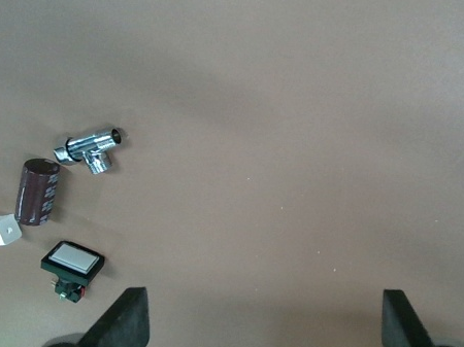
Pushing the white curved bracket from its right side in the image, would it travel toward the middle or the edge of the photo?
The edge.
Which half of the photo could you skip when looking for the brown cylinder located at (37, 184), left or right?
Right.
